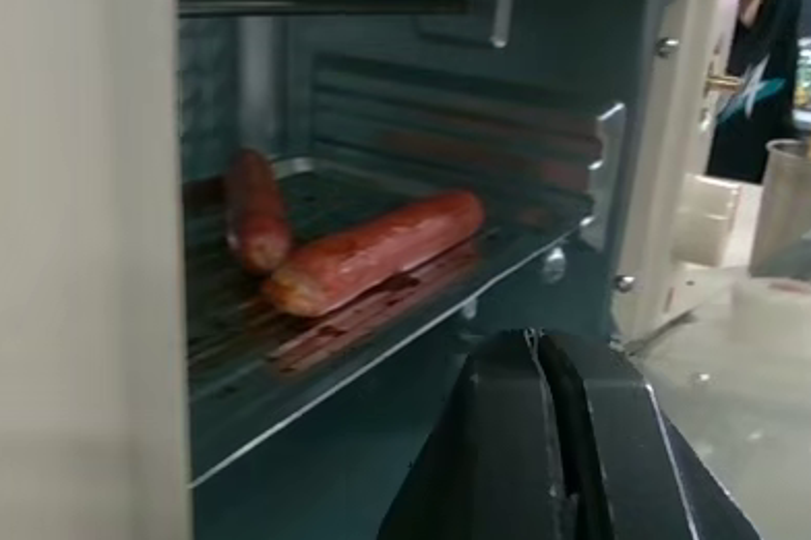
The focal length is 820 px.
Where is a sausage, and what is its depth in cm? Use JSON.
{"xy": [327, 272], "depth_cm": 29.4}
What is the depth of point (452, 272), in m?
0.34
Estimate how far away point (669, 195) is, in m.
0.37
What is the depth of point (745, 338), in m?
0.45
